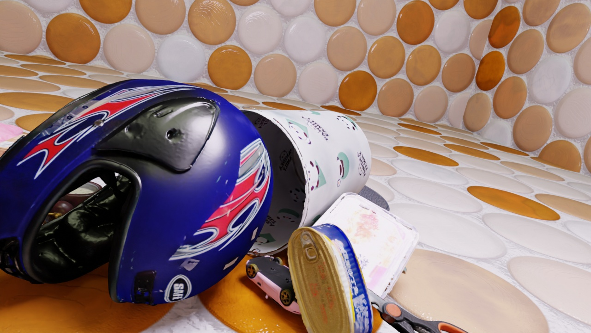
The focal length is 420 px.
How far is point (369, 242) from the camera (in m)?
0.59
